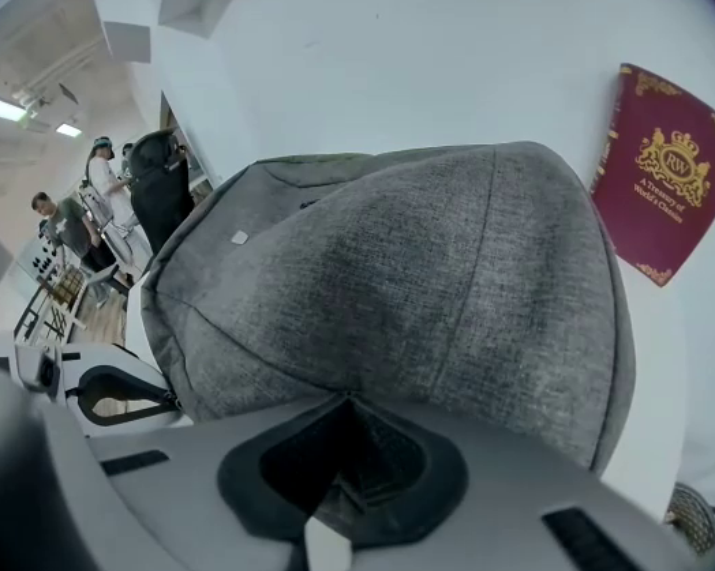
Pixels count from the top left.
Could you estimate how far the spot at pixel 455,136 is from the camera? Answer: 28.6 cm.
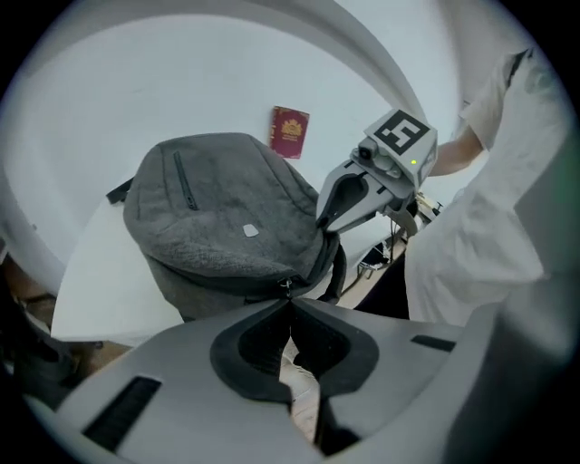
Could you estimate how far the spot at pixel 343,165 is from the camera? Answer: 19.4 cm.
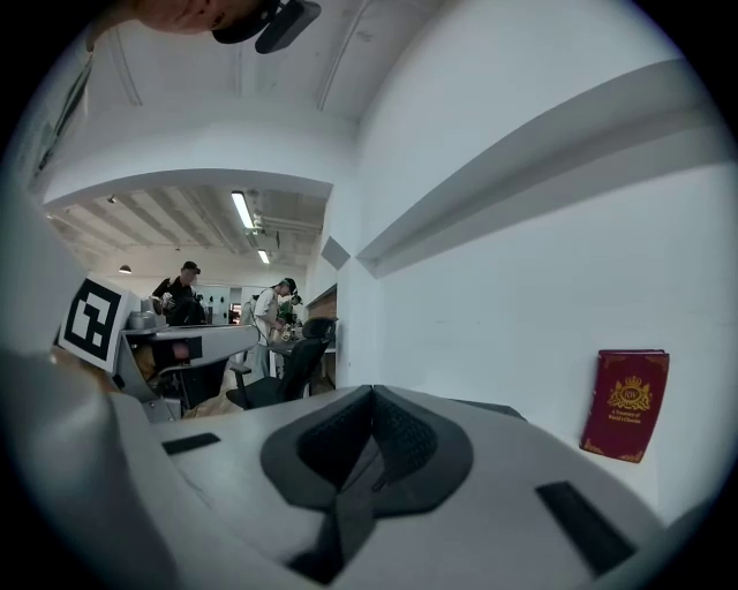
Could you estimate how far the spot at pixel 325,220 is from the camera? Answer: 151.8 cm.
